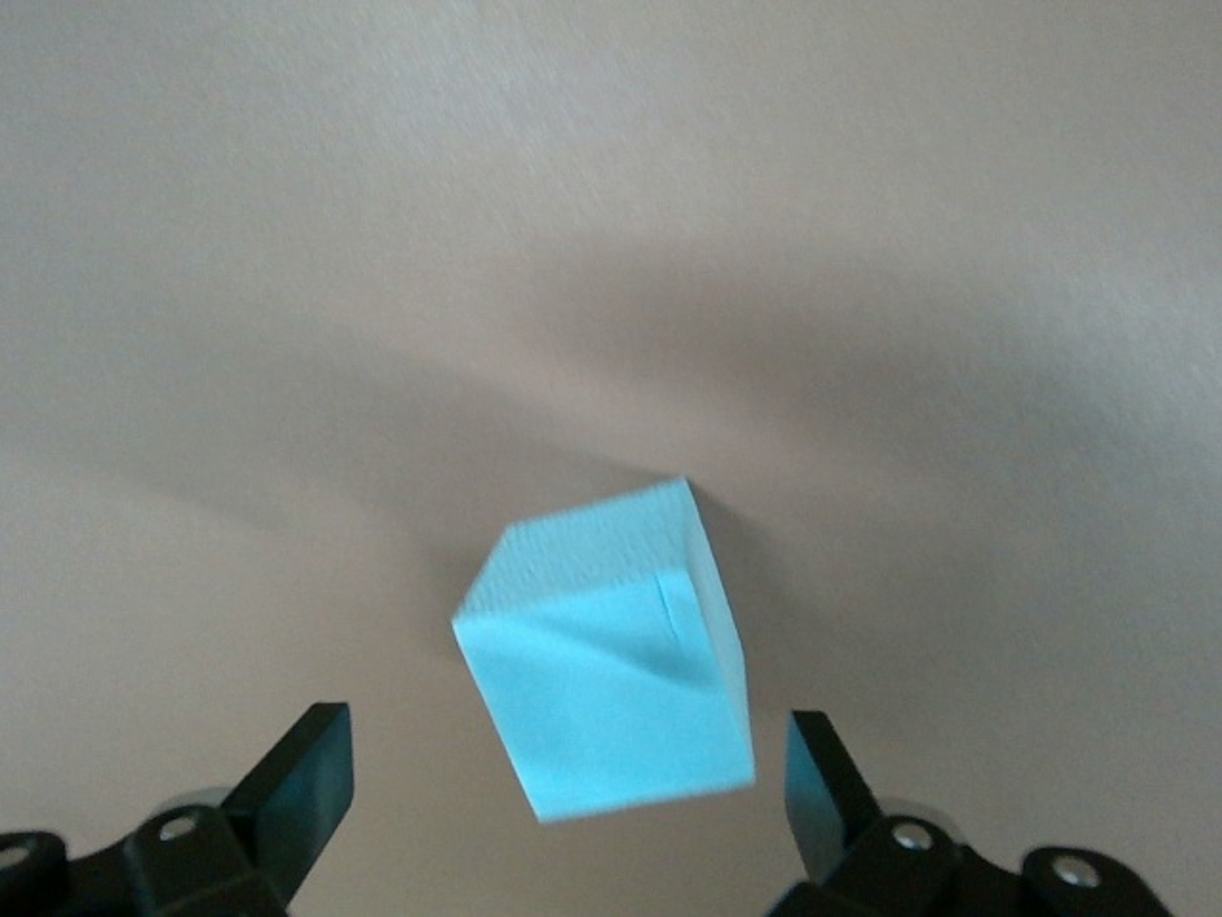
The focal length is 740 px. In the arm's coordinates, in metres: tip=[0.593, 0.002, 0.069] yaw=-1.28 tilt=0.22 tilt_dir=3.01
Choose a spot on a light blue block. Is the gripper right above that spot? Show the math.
Light blue block: pixel (596, 635)
Where the gripper would land: (579, 706)
Error right in the picture ≈ 0.005 m
Error up in the picture ≈ 0.019 m
Picture right, in the arm's axes = (cos(yaw), sin(yaw)) = (cos(-1.28), sin(-1.28)) = (0.287, -0.958)
Picture up, in the arm's axes = (-sin(yaw), cos(yaw)) = (0.958, 0.287)
Move = error right × picture right + error up × picture up = 0.005 × (0.287, -0.958) + 0.019 × (0.958, 0.287) = (0.020, 0.001) m
Goal = tip + move = (0.593, 0.002) + (0.020, 0.001) = (0.613, 0.003) m
Distance to move = √(0.020² + 0.001²) = 0.02002 m
Lined up (within 0.02 m)? 0.02002 ≥ 0.02, so no
